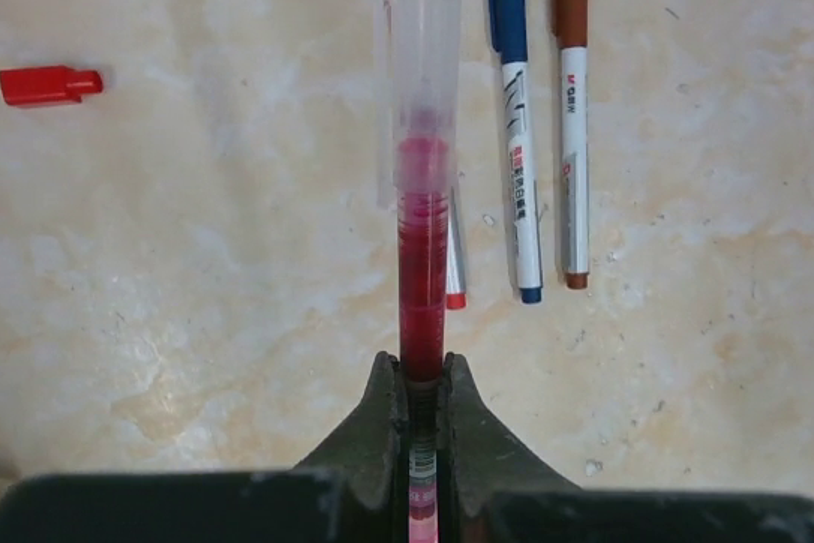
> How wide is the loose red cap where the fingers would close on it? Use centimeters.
1.4 cm
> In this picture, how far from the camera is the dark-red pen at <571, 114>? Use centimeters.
23.9 cm
